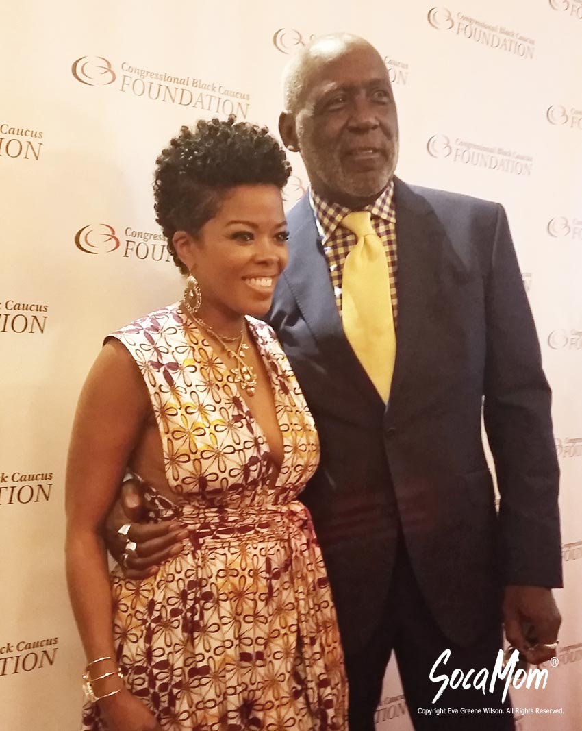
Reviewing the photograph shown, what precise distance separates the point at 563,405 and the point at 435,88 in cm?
110

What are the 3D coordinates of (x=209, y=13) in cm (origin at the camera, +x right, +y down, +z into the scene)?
(-20, -85, 164)

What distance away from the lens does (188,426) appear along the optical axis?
115cm

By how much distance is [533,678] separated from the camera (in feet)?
7.35

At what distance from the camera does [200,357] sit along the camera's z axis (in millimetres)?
1221

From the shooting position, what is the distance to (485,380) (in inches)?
54.5

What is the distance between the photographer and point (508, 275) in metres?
1.35

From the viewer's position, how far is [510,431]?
52.6 inches

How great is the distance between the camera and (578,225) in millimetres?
2264

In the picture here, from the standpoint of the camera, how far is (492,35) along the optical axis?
6.85 ft

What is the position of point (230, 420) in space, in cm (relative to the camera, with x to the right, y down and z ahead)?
(-11, 10, 119)

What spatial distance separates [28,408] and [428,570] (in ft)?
3.03

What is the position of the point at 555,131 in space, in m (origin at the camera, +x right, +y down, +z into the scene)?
(0.87, -0.76, 2.22)

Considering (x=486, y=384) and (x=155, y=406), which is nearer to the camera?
(x=155, y=406)

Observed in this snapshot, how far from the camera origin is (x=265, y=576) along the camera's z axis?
1.20 metres

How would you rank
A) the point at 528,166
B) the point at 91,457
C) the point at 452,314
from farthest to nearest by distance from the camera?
1. the point at 528,166
2. the point at 452,314
3. the point at 91,457

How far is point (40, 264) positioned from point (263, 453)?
0.71m

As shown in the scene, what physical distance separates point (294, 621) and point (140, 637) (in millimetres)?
274

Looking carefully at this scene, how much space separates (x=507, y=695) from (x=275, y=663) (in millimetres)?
542

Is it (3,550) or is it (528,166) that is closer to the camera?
(3,550)

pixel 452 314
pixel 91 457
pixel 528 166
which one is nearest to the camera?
pixel 91 457

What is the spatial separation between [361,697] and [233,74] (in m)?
1.47
